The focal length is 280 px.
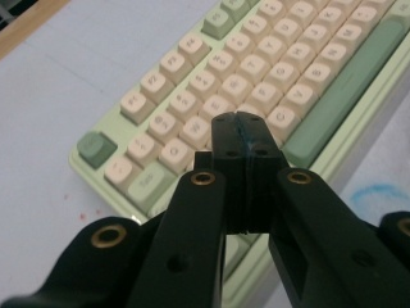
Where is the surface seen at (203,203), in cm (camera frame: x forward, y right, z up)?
(6.8, 0.0, -1.2)

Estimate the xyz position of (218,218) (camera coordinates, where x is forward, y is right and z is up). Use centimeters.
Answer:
(6.3, 0.3, -1.5)

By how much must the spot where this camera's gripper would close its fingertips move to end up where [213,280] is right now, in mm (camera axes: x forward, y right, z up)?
(-59, -9, -27)

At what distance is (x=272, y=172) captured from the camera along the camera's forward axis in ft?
0.29

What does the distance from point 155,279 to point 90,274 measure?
0.01m

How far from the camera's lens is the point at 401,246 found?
0.06 meters

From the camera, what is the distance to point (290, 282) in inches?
2.83

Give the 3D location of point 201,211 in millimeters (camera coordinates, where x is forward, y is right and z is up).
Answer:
(65, -1, -13)

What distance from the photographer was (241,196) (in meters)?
0.09

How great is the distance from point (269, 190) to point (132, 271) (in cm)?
4.8

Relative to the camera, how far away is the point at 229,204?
0.09 meters

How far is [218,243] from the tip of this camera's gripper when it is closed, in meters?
0.06

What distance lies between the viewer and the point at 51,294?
0.157ft

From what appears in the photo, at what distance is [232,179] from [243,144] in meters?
0.01

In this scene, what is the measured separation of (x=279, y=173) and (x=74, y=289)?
0.06 meters

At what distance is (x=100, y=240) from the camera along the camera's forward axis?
0.198ft

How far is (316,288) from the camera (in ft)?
0.18

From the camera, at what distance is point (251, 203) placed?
9.0cm

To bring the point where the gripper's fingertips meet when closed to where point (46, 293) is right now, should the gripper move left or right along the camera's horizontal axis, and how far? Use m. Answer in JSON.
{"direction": "left", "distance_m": 0.037}

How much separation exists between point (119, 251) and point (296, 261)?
0.151 feet
